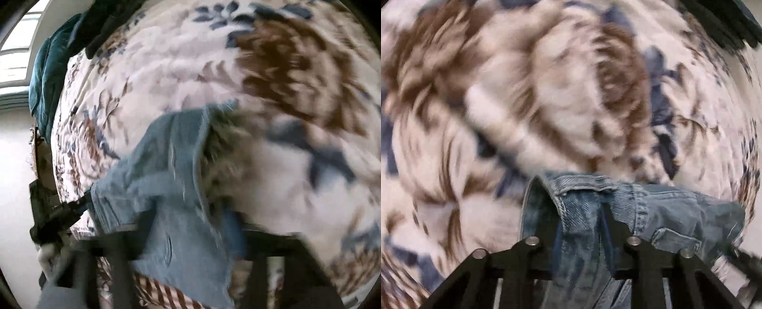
Is the light blue denim pants at (651,218) more distant from the camera than 30 centimetres? nope
Of the floral bedspread at (522,95) and pixel (672,132), which one is farther from the camera? Tell me briefly. Pixel (672,132).
Give me the range from the camera to pixel (516,171). Use cm. Tell me briefly. I'd estimate 12.7 centimetres.
Guess how far pixel (429,156) is from the lens. Use cm. Tell me briefly. Depth: 10.2 centimetres.
Tell me the distance from the camera to pixel (598,16). Use cm. Tell me briefly. It's 14.2 centimetres away.
Work out how much farther pixel (666,110) lies from the camera than pixel (507,33) does. Use cm. Tell me briefly. Pixel (666,110) is 5.7 centimetres farther back.
Next, the distance between pixel (672,132) and the light blue denim pants at (651,218). Use cm. Tell me briefly. Around 9.8 centimetres.
camera to pixel (544,83) distance pls
Use cm. Tell me briefly. I'd say 12.5 centimetres.
